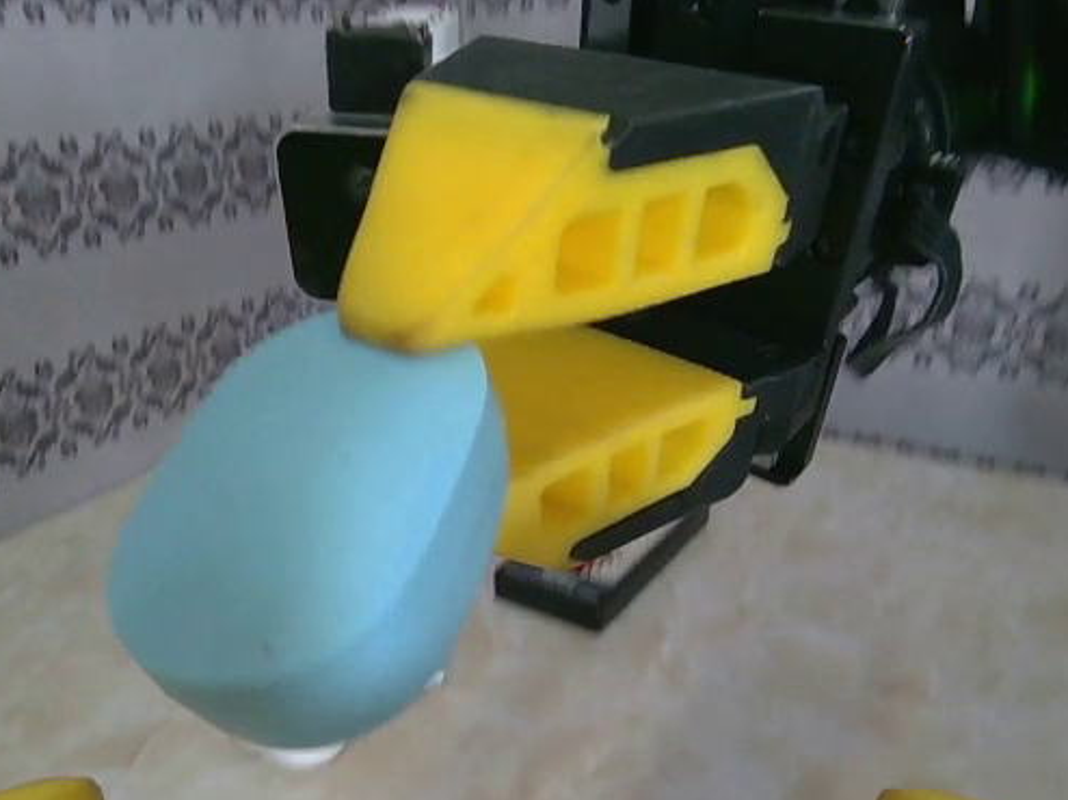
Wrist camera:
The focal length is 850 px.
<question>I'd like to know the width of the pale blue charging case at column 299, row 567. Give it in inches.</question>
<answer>about 1.6in</answer>
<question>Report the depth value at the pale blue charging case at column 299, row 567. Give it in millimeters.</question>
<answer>about 90mm</answer>
